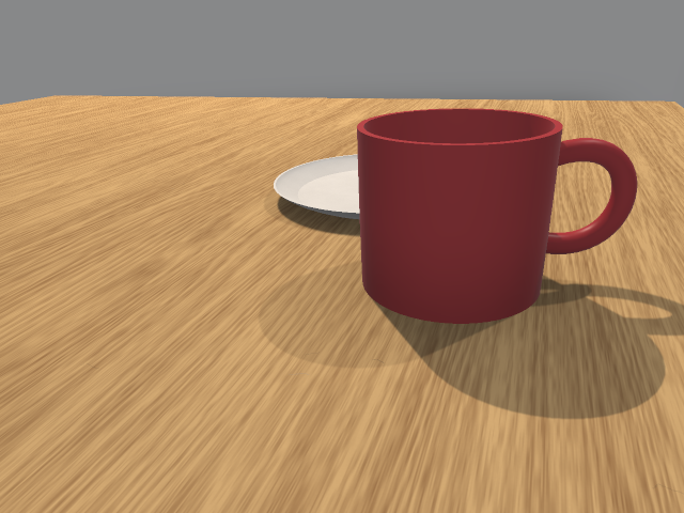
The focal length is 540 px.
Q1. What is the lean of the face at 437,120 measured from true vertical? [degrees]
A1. 0

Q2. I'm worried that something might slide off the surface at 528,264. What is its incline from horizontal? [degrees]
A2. 89

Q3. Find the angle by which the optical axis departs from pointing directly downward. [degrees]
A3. 66

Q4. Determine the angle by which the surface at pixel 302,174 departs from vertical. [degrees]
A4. 60

